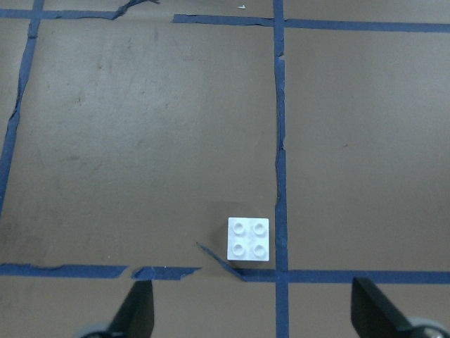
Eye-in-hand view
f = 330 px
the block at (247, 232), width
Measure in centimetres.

3 cm

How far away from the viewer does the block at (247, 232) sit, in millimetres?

252 mm

